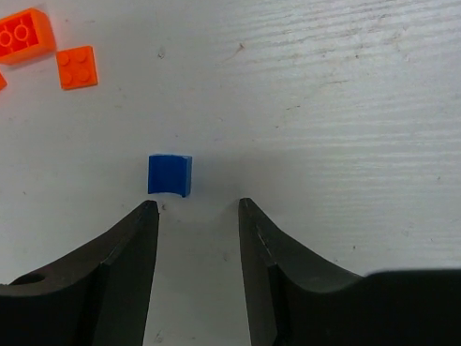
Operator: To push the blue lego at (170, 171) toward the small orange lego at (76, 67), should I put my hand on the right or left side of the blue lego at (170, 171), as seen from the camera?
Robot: right
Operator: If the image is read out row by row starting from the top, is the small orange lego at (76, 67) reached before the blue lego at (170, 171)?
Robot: yes
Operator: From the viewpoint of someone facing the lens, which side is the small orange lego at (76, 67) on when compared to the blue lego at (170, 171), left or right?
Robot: right
